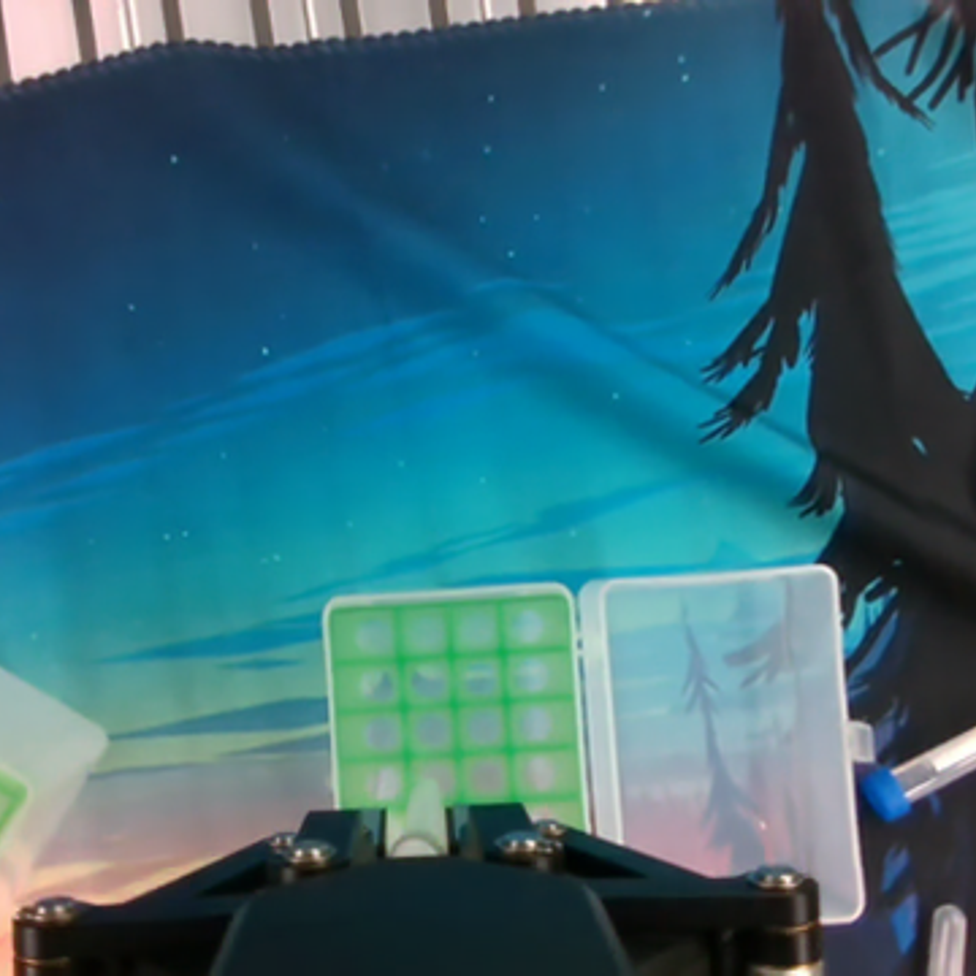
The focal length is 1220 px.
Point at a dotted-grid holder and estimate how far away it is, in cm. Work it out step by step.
Location: (451, 662)
Opposite edges: (330, 720), (577, 705)
Size in pixels = sqrt((577 - 330)**2 + (720 - 705)**2) = 247 px
Physical size ~ 8.5 cm
Depth = focal length * physical size / size in pixels = 1220 * 8.5 / 247 = 42.0 cm
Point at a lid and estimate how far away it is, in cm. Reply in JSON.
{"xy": [717, 660], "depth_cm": 55.4}
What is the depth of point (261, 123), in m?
0.56
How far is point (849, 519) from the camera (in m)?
0.55
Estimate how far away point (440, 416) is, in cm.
55.6
